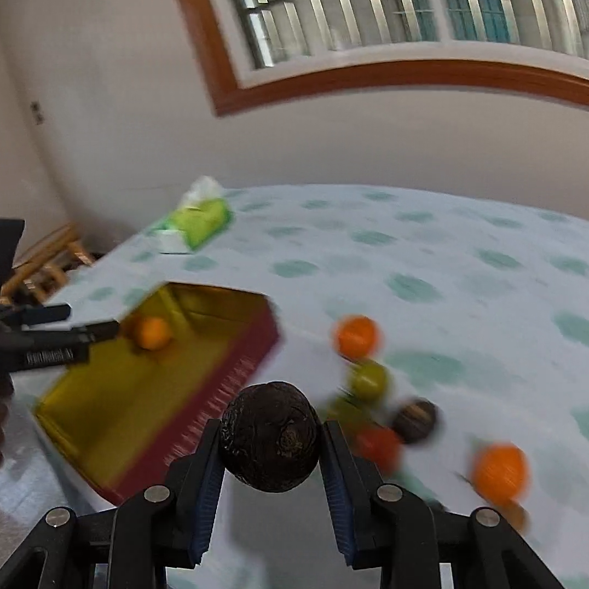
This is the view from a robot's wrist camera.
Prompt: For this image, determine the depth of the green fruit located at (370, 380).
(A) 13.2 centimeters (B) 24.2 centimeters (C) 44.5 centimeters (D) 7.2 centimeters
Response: B

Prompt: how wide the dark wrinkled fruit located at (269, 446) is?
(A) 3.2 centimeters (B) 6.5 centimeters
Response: A

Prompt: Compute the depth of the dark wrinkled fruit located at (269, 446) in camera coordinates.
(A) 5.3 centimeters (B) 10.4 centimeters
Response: B

